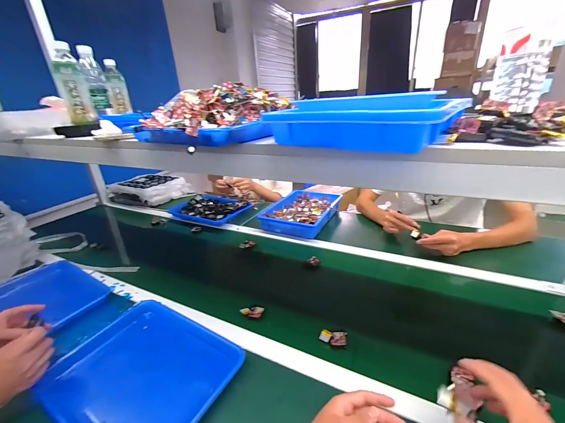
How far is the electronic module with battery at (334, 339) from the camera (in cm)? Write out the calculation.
Opposite edges: (318, 337), (347, 340)
Real size ≈ 6.2 cm
Apparent size = √((347 - 318)² + (340 - 337)²) = 29 px
Focal length ≈ 260 px
Distance = focal length · real size / apparent size = 260 · 6.2 / 29 = 55.6 cm
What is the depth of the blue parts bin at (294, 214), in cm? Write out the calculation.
Opposite edges: (257, 218), (341, 196)
Real size ≈ 37.7 cm
Apparent size = √((341 - 257)² + (218 - 196)²) = 87 px
Distance = focal length · real size / apparent size = 260 · 37.7 / 87 = 112.7 cm
